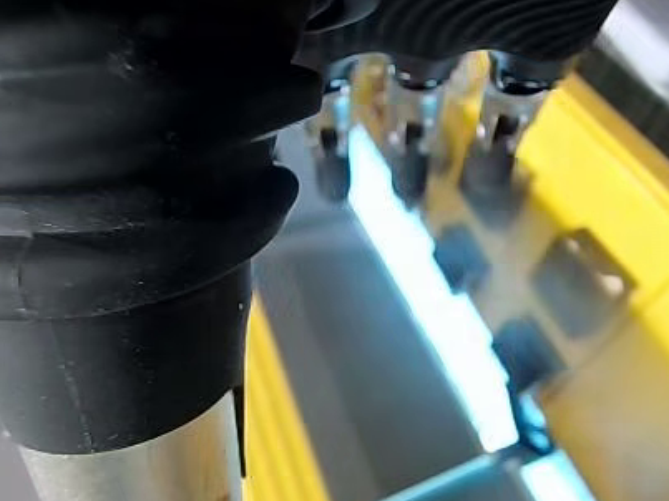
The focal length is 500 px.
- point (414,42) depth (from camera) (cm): 9.5
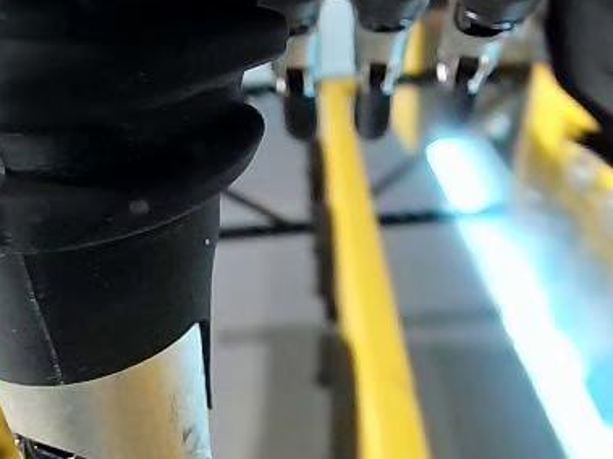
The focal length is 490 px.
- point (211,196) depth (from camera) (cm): 7.2
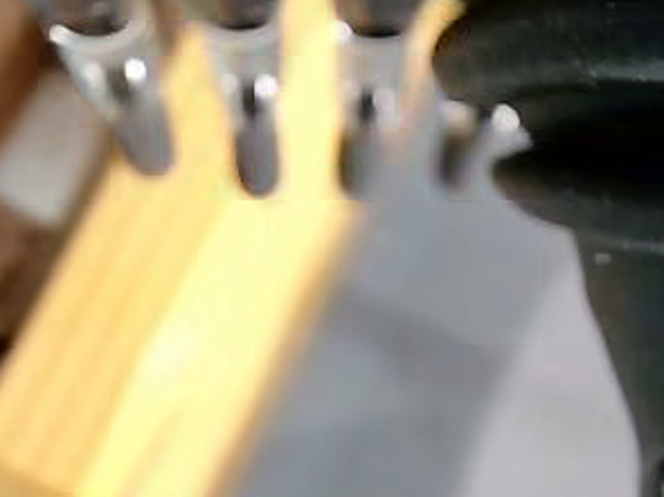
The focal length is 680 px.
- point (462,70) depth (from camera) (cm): 7.7
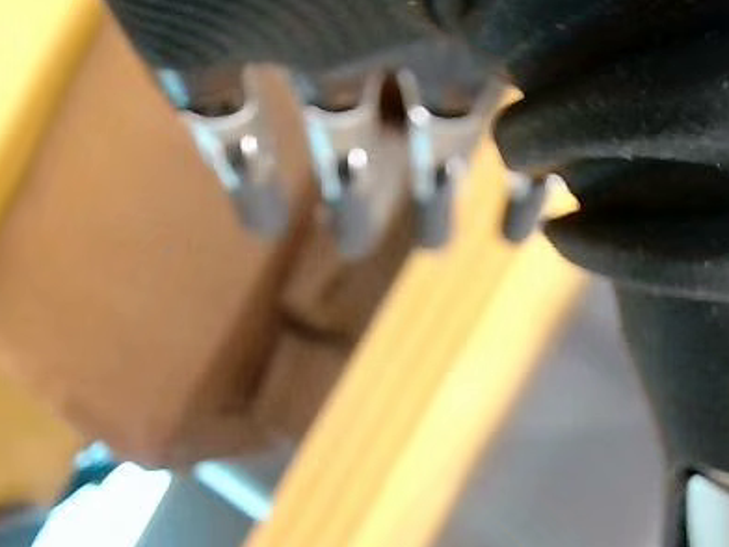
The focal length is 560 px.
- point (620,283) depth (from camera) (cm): 7.4
